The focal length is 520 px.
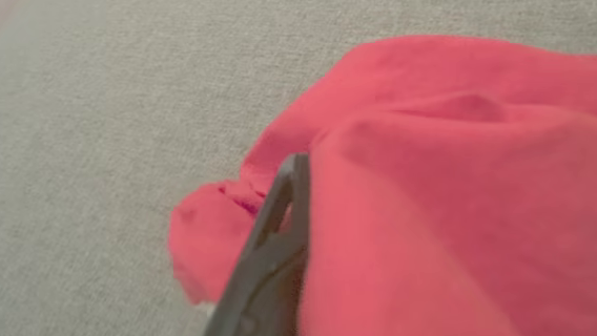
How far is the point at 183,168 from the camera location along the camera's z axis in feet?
0.804

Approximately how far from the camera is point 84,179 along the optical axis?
275 mm

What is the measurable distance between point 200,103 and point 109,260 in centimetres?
8.6

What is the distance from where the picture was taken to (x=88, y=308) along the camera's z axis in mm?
232

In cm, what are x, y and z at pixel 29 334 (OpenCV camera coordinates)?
(-12.2, 7.5, 24.2)

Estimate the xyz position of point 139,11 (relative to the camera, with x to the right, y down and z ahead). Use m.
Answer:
(-0.106, -0.105, 0.341)

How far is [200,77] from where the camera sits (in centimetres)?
27.3

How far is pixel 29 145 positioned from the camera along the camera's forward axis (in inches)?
12.39

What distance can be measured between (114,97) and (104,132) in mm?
25

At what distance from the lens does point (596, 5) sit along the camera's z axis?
0.195 meters

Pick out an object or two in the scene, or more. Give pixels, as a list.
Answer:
- garment (529,201)

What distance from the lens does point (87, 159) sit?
0.281m

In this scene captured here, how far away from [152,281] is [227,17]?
15.2 cm

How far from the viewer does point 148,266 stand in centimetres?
22.7
